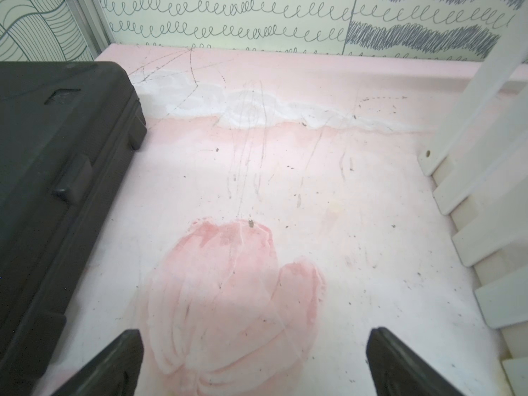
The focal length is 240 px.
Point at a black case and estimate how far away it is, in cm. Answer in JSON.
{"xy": [31, 133], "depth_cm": 14.6}
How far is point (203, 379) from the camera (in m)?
0.129
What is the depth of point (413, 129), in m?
0.246
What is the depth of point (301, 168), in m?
0.217
